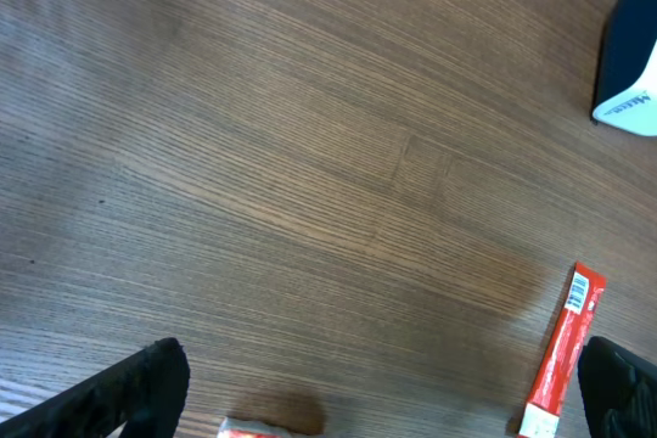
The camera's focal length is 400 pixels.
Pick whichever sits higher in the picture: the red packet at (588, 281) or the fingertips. The red packet at (588, 281)
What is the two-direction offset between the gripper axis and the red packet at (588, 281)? Right 7.0 in; down 5.0 in
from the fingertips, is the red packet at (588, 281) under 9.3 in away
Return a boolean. False
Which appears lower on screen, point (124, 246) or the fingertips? The fingertips
